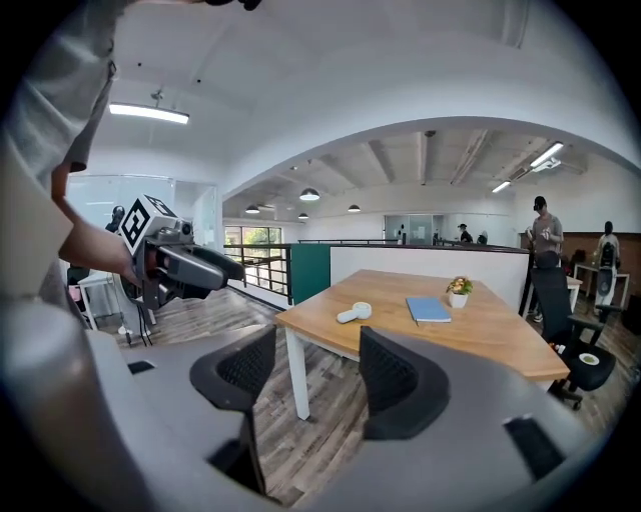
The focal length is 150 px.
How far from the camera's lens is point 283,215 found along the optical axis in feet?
20.568

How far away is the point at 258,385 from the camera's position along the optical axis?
67 millimetres

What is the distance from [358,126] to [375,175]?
4.377 metres

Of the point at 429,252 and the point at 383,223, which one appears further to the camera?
the point at 383,223

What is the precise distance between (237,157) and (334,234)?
469.8 centimetres

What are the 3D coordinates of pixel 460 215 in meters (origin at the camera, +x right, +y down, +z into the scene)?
(5.239, -1.400, 4.479)

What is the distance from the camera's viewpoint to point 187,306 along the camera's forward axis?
2.064 meters

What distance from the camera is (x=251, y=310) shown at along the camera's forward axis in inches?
86.05

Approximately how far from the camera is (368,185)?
571.7 cm

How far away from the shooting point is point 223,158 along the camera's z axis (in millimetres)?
2838

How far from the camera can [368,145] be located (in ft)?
11.209

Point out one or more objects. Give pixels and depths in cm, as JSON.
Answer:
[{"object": "fan", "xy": [354, 313], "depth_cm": 54.0}]

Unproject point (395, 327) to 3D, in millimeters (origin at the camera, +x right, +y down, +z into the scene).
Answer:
(258, 267, 473)

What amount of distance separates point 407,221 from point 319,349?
6.044 meters

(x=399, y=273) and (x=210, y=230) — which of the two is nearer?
(x=399, y=273)

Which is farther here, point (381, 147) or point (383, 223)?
point (383, 223)

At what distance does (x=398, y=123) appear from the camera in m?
1.108

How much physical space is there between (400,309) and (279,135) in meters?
2.671
